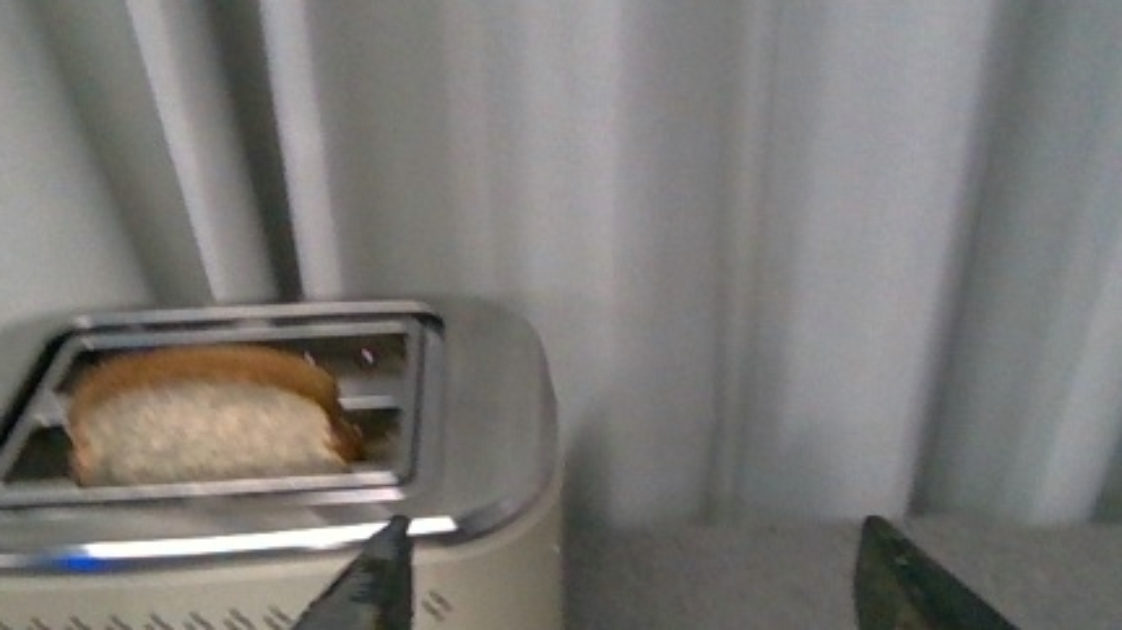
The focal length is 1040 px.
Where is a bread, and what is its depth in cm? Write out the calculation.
Location: (173, 415)
Opposite edges: (68, 421), (338, 404)
Size in the image = √((338 - 68)² + (421 - 404)²) = 271 px
True size ≈ 9.1 cm
Depth = focal length × true size / size in the image = 1040 × 9.1 / 271 = 34.9 cm
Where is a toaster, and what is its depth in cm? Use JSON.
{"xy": [79, 623], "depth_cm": 34.7}
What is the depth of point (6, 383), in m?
0.406
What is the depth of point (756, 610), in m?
0.537
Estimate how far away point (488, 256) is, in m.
0.551
